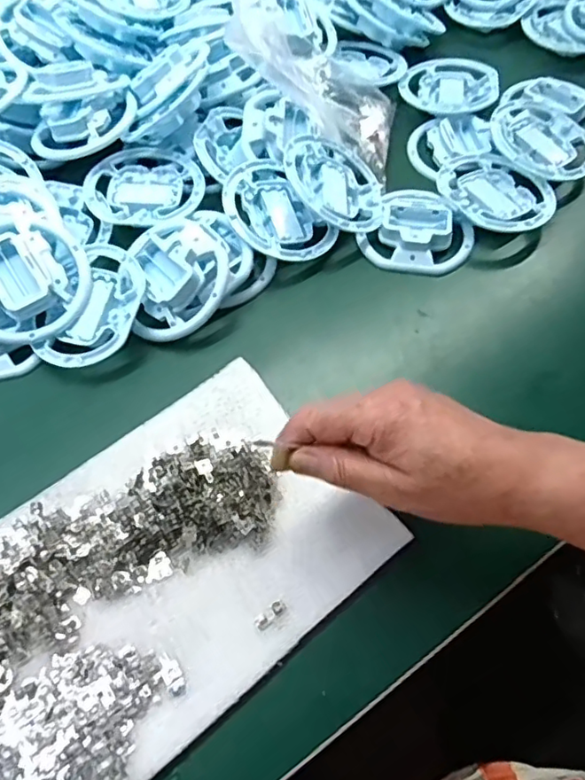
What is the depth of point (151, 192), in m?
0.525
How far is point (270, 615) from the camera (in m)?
0.354
